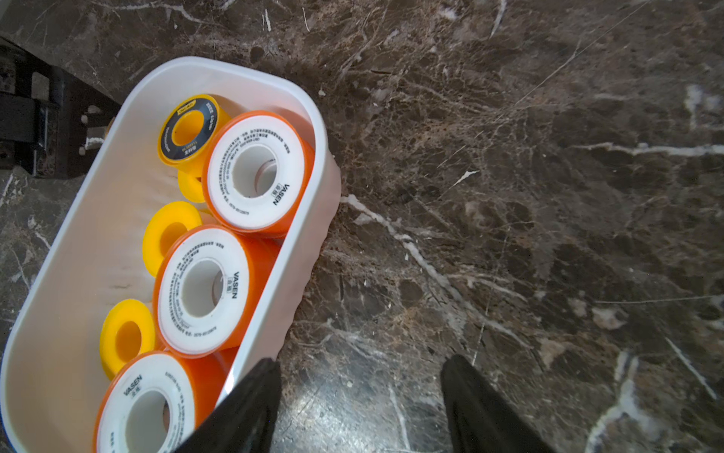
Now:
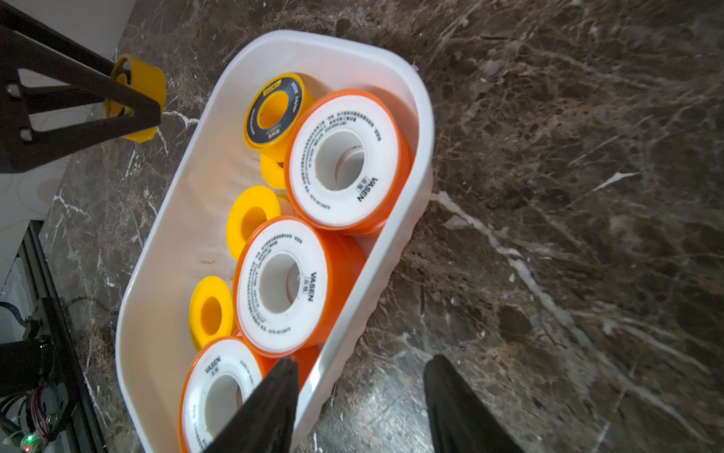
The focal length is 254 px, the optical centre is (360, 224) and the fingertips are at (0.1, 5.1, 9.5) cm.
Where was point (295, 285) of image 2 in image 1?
[219, 288]
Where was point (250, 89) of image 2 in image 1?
[162, 109]
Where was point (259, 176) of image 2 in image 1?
[177, 192]
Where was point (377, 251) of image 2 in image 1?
[287, 245]
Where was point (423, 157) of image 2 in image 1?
[319, 164]
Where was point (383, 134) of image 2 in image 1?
[291, 147]
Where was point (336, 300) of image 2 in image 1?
[259, 294]
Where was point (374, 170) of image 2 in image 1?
[286, 178]
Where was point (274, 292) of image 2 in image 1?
[199, 299]
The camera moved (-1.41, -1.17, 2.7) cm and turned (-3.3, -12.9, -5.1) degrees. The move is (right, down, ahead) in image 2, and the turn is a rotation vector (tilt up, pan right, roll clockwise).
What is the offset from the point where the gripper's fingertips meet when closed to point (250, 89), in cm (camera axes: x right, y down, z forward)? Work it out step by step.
In image 1: (162, 109)
Lens distortion: small
With the camera's turn undone = (162, 109) rotated by (3.3, 12.9, 5.1) degrees = (247, 94)
Parallax in y = 94 - 89 = 5 px, too small to triangulate
Estimated depth ≈ 18.4 cm
Right of the camera ≈ -8.0 cm
Down from the camera ≈ -9.1 cm
From the fingertips = (right, down, depth) - fingertips = (-8.0, -9.1, 18.4) - (0.1, 5.1, 9.5) = (-8.1, -14.2, 8.9) cm
Between the fingers? no
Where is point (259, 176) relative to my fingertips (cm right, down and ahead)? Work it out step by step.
In image 1: (177, 192)
Lens distortion: small
With the camera's turn undone = (177, 192) rotated by (3.3, 12.9, 5.1) degrees = (255, 170)
Parallax in y = 170 - 176 = -6 px, too small to triangulate
Estimated depth ≈ 22.2 cm
Right of the camera ≈ -8.9 cm
Down from the camera ≈ -3.9 cm
From the fingertips = (right, down, depth) - fingertips = (-8.9, -3.9, 22.2) - (0.1, 5.1, 9.5) = (-9.0, -9.0, 12.7) cm
Between the fingers? no
